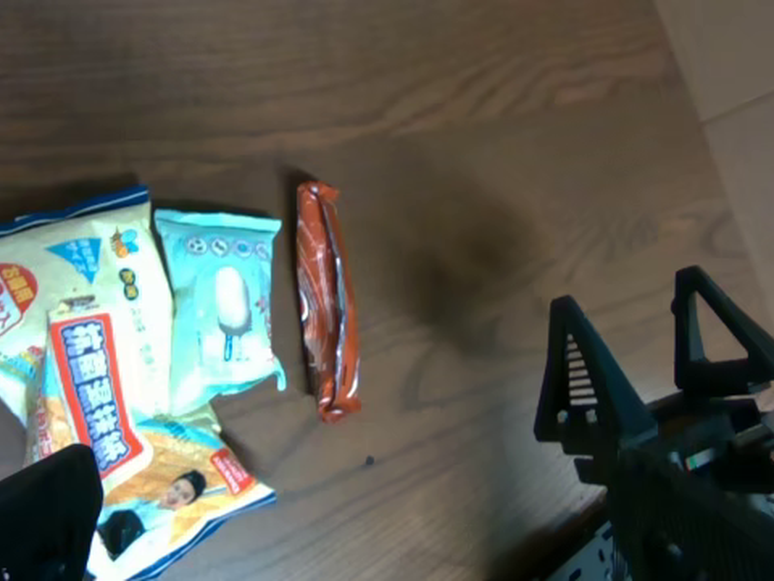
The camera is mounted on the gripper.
Left or right: which way must the jaws travel to line up with the orange packet? Tell me briefly.
From what I can see, left.
What forward distance along the gripper's pointing direction separates the fingertips from the orange packet? Tell me briefly.
0.261 m or so.
